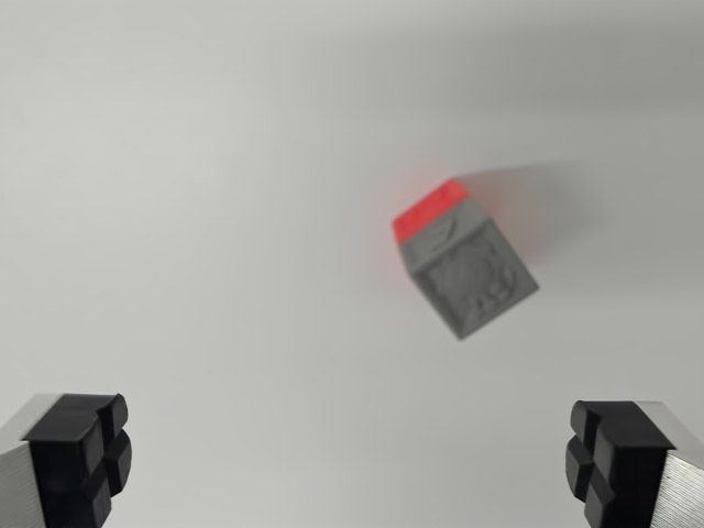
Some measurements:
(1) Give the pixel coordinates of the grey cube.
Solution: x=471, y=270
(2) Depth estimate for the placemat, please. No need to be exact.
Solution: I'd need a view that shows the placemat, and this one doesn't.
